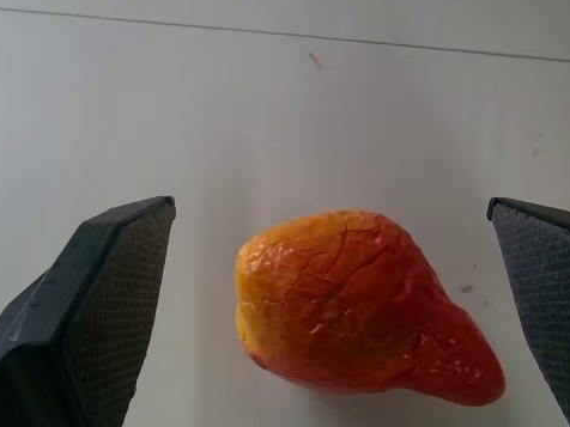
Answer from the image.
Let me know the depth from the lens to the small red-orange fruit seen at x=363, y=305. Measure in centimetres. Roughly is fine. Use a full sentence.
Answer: The small red-orange fruit seen at x=363, y=305 is at a depth of 11 cm.
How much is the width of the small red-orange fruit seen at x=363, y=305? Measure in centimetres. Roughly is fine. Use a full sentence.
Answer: The span of the small red-orange fruit seen at x=363, y=305 from edge to edge is 6 cm.
